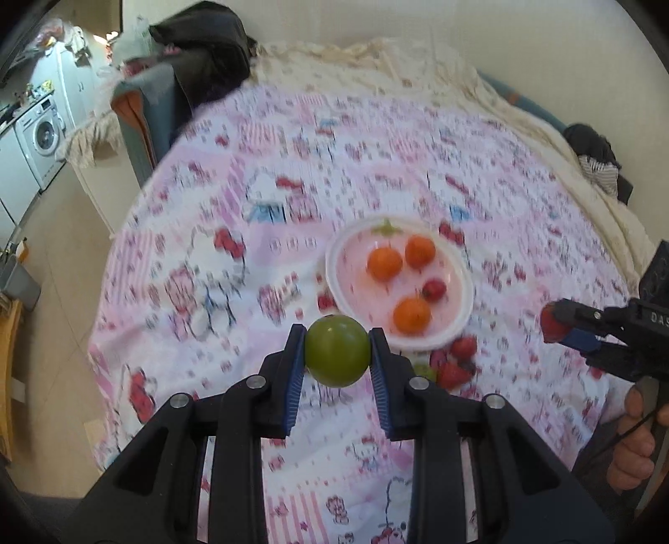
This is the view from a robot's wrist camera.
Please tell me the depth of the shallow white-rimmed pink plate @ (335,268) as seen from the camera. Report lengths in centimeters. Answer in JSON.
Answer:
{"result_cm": 30.9}
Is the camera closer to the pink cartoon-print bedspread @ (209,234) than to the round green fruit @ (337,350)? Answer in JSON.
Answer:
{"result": false}
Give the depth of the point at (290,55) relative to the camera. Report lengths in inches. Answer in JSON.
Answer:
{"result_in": 38.8}
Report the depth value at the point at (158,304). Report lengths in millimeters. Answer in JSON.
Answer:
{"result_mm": 242}
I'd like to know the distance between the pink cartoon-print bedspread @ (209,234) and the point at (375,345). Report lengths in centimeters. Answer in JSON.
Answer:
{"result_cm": 26.2}
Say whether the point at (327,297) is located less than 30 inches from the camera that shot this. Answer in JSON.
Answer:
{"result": true}
